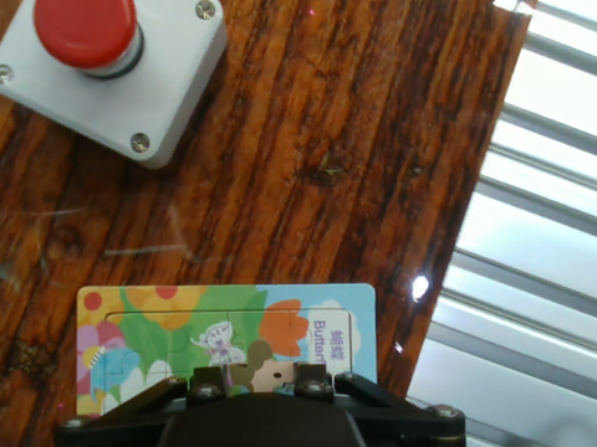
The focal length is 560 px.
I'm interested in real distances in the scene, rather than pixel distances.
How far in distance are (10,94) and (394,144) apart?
18.0 centimetres

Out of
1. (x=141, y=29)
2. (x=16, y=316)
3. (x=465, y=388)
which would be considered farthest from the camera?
(x=465, y=388)

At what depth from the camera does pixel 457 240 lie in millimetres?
295

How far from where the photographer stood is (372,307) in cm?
28.6

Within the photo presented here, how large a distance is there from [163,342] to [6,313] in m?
0.079

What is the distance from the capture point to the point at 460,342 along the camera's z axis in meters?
0.296

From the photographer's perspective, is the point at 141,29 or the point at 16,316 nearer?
the point at 141,29

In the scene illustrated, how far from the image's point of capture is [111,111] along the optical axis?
0.699ft

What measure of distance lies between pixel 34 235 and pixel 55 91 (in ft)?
0.311

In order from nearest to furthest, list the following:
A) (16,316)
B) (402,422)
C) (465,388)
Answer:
(402,422)
(16,316)
(465,388)

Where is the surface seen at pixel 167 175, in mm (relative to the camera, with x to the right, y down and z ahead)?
(-67, -24, 282)

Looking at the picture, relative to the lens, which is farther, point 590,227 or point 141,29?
point 590,227

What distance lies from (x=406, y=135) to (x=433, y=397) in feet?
0.446

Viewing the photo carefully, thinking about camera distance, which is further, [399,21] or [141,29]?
[399,21]

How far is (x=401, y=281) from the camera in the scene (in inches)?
11.49

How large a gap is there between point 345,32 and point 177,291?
0.158 meters

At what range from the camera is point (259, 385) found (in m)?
0.281

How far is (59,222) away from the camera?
0.909 feet

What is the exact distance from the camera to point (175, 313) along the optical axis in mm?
278

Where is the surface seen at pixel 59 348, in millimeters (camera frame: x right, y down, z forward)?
(-120, 62, 276)

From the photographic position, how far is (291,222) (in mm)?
287

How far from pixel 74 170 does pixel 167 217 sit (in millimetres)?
52

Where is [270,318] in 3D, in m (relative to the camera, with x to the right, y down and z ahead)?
(-0.014, 0.048, 0.281)
